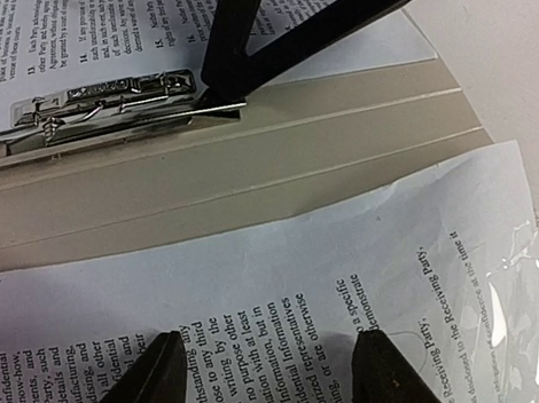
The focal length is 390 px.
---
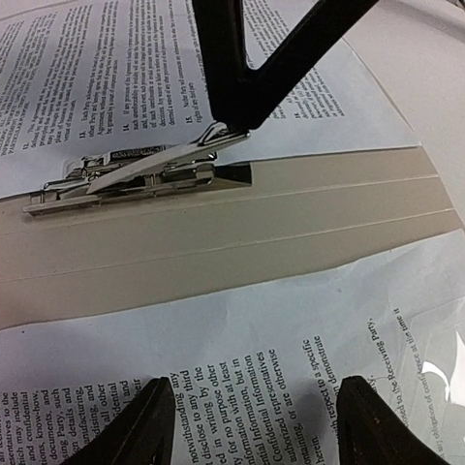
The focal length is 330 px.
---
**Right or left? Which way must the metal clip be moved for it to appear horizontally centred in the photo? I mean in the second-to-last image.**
right

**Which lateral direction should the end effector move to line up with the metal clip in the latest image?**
left

